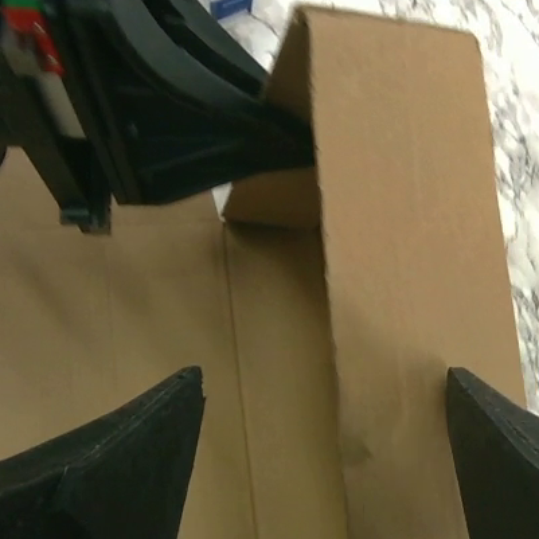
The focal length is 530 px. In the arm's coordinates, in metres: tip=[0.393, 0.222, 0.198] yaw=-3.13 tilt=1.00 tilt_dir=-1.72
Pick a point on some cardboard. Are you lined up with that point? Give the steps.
Cardboard: pixel (351, 280)
Where the gripper would land if it went straight down: (324, 380)
Error right in the picture ~ 0.005 m
Error up in the picture ~ 0.028 m
Picture right, in the arm's axes = (cos(yaw), sin(yaw)) = (cos(-3.13), sin(-3.13)) = (-1.000, -0.012)
Picture up, in the arm's axes = (-sin(yaw), cos(yaw)) = (0.012, -1.000)
Move = error right * picture right + error up * picture up = 0.005 * (-1.000, -0.012) + 0.028 * (0.012, -1.000) = (-0.005, -0.028) m
New position = tip + move = (0.393, 0.222) + (-0.005, -0.028) = (0.388, 0.194) m
Distance to move = sqrt((-0.005)**2 + (-0.028)**2) = 0.028 m
Lined up (within 0.02 m)? 0.028 >= 0.02, so no
